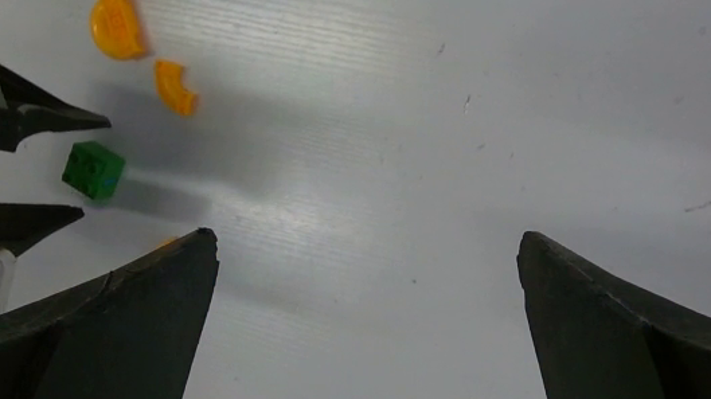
- With 12 o'clock as straight ahead, which is closer to the direction of the small orange lego at (118, 35) for a viewer at the camera looking where it looks: 3 o'clock or 9 o'clock?
- 9 o'clock
- Would swinging the camera left bring the small orange lego at (118, 35) closer to the middle of the image?
- yes
